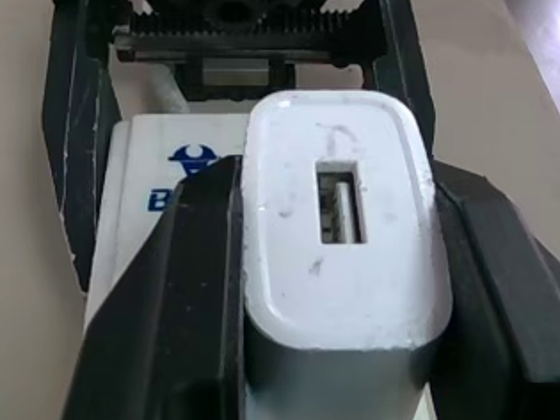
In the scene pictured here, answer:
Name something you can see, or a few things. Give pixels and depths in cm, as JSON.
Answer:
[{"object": "charger", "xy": [336, 278], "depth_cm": 7.6}]

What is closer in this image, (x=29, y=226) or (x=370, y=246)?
(x=370, y=246)

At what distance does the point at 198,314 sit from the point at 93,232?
73 mm

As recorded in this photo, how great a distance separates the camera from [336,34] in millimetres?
170

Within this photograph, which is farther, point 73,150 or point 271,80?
point 271,80

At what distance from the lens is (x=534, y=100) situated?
0.698ft

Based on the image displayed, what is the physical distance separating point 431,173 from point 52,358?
97mm

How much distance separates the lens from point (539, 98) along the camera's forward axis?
21.4 centimetres

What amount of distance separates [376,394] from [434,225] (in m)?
0.020

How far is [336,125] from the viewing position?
0.298ft

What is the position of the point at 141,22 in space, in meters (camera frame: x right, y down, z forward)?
(-0.034, -0.046, 0.169)

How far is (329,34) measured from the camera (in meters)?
0.171

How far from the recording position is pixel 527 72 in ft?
0.727

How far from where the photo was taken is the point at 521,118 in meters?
0.207

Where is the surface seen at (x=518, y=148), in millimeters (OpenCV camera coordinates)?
(67, -17, 199)

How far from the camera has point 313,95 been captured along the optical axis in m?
0.095

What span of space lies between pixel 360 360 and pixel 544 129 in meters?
0.154

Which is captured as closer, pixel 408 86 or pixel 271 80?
pixel 408 86
